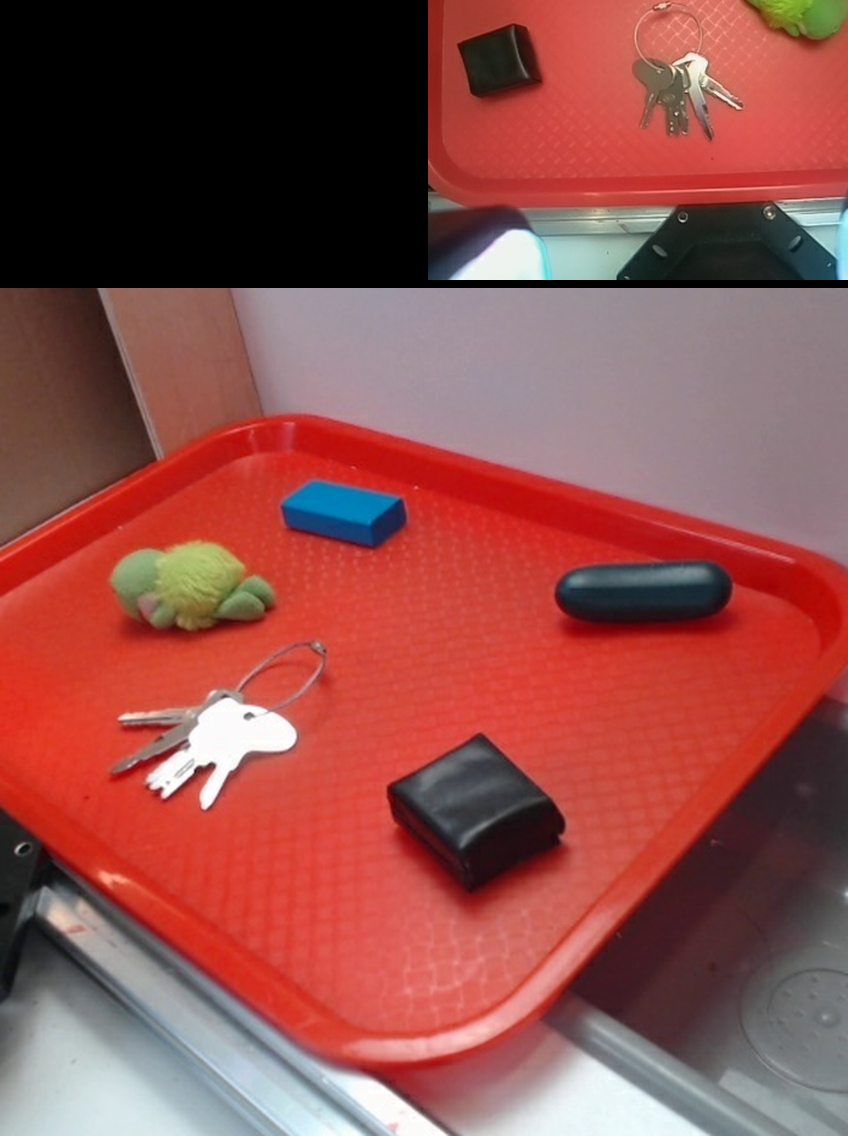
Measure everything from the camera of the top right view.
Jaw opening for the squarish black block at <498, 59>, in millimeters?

48 mm

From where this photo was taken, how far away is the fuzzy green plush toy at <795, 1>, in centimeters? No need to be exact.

27 cm

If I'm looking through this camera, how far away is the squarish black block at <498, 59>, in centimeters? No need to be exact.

27 cm

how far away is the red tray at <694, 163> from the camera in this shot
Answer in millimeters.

288 mm

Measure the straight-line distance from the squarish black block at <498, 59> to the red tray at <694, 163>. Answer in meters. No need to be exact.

0.15 m

